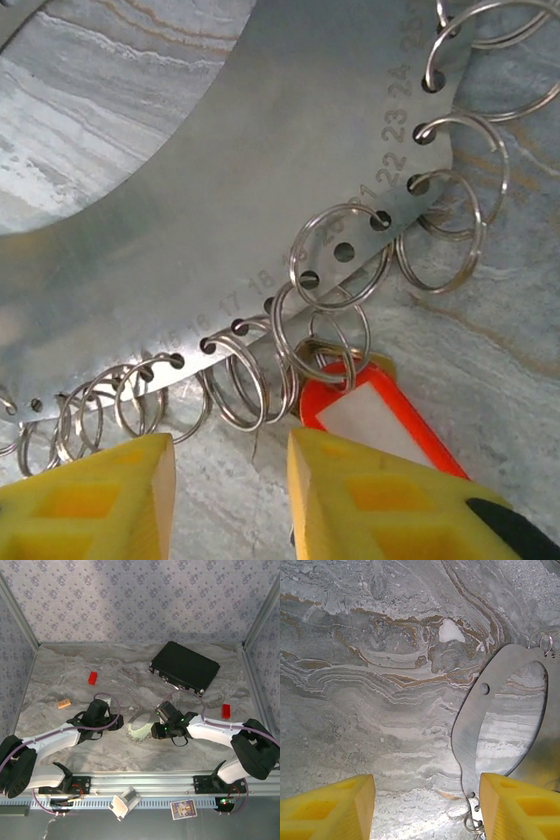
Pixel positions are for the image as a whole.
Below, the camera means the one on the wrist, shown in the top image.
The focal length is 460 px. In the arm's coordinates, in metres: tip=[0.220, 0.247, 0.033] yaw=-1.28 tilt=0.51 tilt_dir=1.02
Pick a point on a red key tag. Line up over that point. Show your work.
Red key tag: pixel (365, 413)
Where the gripper would land: (258, 420)
Offset right in the image ~ 0.025 m
Offset up in the image ~ 0.005 m
Image right, in the arm's axes = (cos(yaw), sin(yaw)) = (cos(-1.28), sin(-1.28)) = (0.287, -0.958)
Image up, in the arm's axes = (-sin(yaw), cos(yaw)) = (0.958, 0.287)
Move = offset right * image right + offset up * image up = 0.025 * (0.287, -0.958) + 0.005 * (0.958, 0.287) = (0.012, -0.023) m
Goal = tip + move = (0.220, 0.247) + (0.012, -0.023) = (0.232, 0.224) m
Length of the move = sqrt(0.012**2 + (-0.023)**2) = 0.026 m
Lined up to begin with (within 0.02 m)? 0.026 >= 0.02, so no
